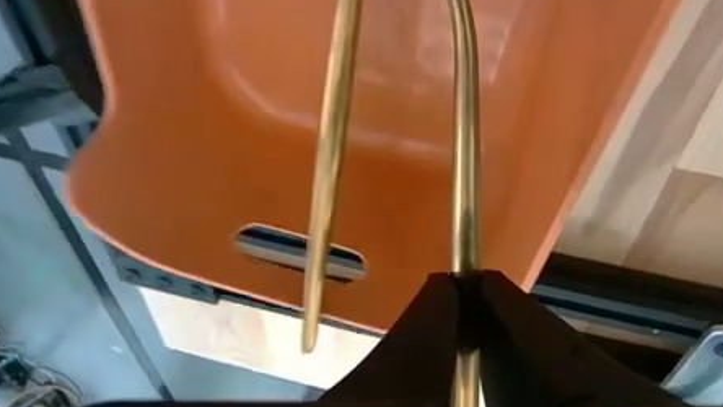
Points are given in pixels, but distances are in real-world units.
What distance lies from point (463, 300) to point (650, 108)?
0.13m

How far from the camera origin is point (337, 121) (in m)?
0.15

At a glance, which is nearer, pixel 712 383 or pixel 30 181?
pixel 712 383

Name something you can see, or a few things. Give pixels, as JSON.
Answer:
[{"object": "thin gold utensil handle", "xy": [460, 148]}]

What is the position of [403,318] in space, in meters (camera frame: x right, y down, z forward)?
(0.007, 0.018, 0.081)

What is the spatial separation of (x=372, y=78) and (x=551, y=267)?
0.374 feet

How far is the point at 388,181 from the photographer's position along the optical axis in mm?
214

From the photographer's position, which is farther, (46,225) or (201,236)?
(46,225)

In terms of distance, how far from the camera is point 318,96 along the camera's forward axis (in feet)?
0.70

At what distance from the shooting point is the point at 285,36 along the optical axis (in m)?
0.20

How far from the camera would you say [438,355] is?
0.225 feet

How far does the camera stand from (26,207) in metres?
2.07

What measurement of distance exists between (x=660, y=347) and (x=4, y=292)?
300.1 cm

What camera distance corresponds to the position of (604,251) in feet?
0.74

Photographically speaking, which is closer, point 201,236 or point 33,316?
point 201,236

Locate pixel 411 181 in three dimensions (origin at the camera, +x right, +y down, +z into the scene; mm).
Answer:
(21, -9, 215)

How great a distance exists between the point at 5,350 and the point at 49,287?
983mm

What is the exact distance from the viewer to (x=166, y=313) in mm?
367
